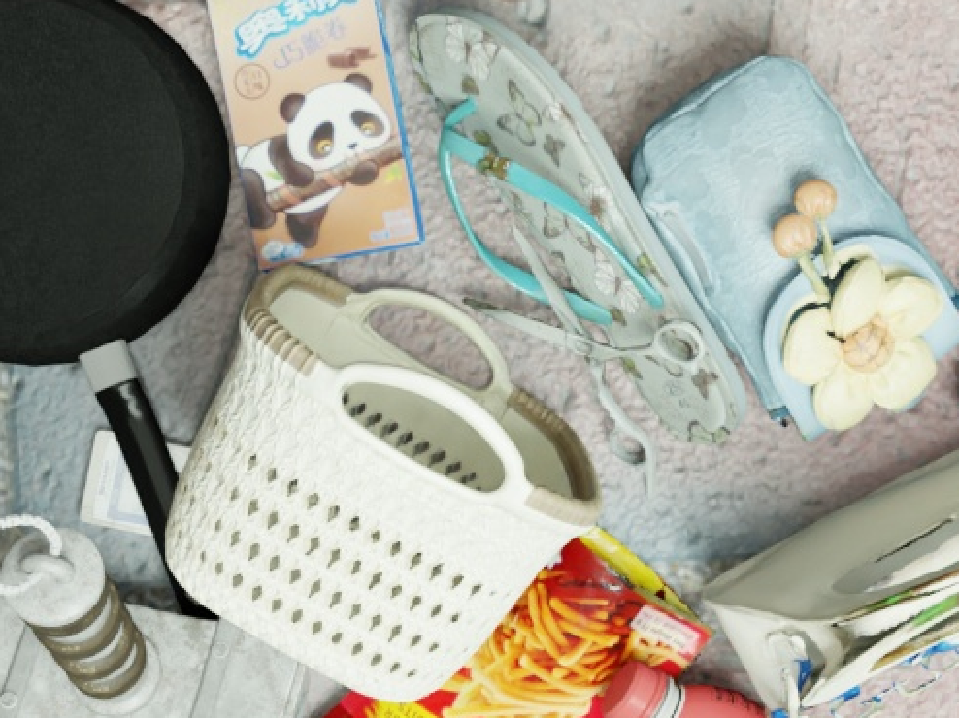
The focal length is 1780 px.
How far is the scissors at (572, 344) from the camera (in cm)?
91.7
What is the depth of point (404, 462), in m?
0.768
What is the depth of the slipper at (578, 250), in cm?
90.5
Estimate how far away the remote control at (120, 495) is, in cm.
95.6
